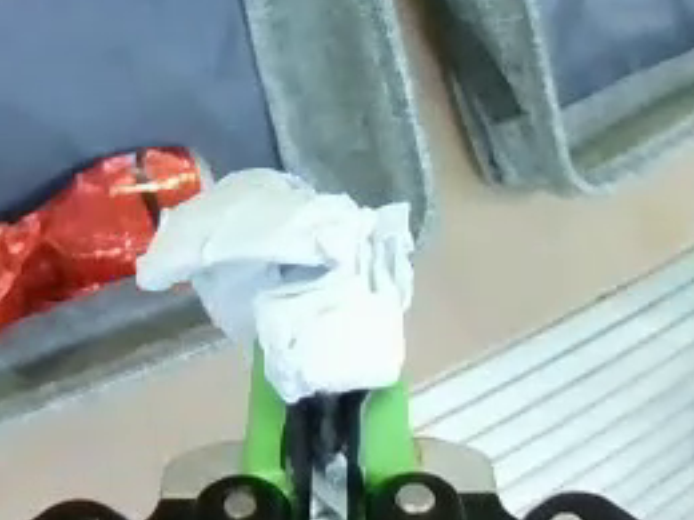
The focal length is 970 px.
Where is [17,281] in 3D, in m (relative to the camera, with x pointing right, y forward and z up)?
(-0.140, 0.398, -0.011)

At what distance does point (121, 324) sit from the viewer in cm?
45.7

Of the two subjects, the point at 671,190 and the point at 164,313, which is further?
the point at 671,190

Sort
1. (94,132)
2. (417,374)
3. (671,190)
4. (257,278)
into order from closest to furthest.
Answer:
(257,278)
(94,132)
(417,374)
(671,190)

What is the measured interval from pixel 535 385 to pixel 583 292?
0.656ft

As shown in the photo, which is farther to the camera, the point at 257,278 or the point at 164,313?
the point at 164,313

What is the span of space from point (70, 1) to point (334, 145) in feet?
0.498

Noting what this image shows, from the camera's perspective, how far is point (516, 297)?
587 mm

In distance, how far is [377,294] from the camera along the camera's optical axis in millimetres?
136

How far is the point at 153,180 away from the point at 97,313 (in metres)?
0.075

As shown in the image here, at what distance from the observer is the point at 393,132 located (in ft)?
1.493

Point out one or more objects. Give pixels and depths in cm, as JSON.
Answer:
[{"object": "wad", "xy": [292, 260], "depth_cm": 13.3}]

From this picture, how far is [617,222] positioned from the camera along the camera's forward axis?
0.615 meters

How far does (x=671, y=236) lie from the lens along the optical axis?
641 mm

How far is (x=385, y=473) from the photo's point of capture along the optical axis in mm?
121

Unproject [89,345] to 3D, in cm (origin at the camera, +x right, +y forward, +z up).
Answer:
(-11.9, 44.1, -4.1)

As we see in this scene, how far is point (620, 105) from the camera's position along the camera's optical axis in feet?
1.943

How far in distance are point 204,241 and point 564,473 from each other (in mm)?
745
